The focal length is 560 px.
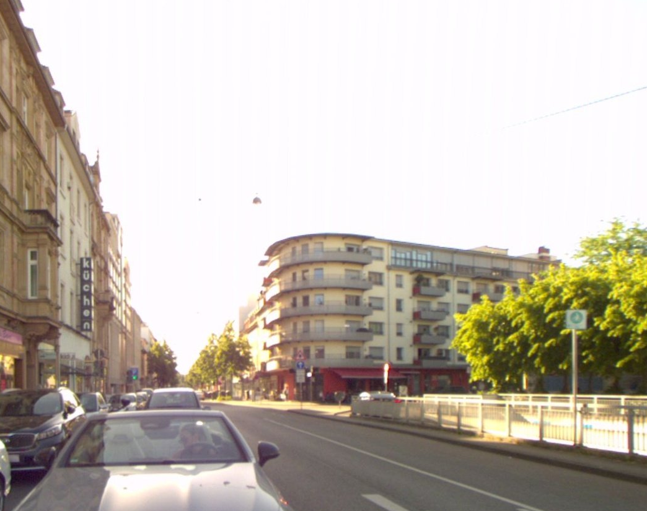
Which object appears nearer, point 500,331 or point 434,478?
point 434,478

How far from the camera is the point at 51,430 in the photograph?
8.64 m

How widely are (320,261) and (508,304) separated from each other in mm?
30696

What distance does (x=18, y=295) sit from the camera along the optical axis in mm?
21343

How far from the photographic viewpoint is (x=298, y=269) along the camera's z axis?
65.0 m

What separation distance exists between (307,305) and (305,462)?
50484mm

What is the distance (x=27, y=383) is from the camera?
832 inches

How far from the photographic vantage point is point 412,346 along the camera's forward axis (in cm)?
6947

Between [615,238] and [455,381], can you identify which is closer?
[615,238]

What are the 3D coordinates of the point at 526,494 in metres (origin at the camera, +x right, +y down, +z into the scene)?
(3.12, 3.75, 9.25)

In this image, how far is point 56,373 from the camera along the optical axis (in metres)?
26.8

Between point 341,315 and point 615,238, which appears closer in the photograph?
point 615,238

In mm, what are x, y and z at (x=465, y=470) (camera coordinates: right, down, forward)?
(2799, 4313, 11706)

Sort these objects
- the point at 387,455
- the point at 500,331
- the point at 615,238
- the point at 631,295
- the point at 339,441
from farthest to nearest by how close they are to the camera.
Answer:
1. the point at 615,238
2. the point at 500,331
3. the point at 631,295
4. the point at 339,441
5. the point at 387,455

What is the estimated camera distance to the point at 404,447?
15803 millimetres

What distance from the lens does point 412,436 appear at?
19125 mm

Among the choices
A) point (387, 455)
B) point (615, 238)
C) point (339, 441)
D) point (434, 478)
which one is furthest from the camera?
point (615, 238)

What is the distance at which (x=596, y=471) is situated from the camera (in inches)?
457

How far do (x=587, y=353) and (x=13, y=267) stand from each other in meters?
26.3

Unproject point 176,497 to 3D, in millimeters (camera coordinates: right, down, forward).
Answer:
(-961, 1588, 3457)

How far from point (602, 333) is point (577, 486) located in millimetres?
21392

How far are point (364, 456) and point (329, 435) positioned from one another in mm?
5893

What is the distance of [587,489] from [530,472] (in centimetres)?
183
